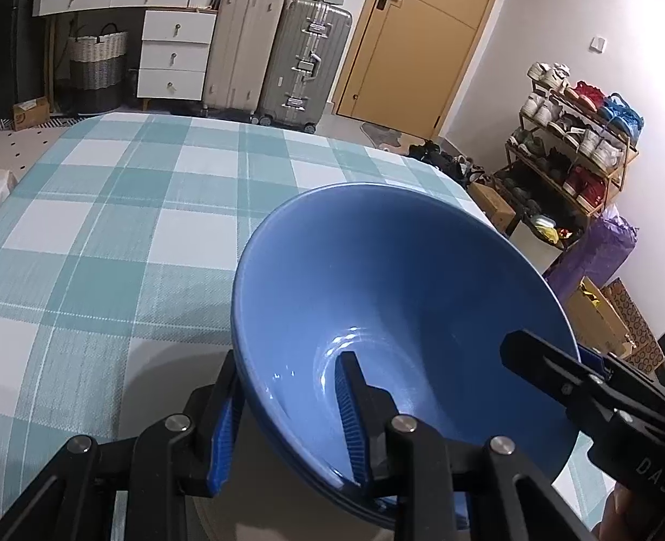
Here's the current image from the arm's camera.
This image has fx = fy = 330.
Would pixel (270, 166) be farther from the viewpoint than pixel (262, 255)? Yes
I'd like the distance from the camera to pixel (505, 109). 222.8 centimeters
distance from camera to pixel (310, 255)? 17.3 centimeters
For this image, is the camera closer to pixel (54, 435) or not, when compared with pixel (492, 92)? Yes
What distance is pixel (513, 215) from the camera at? 170.1 centimeters
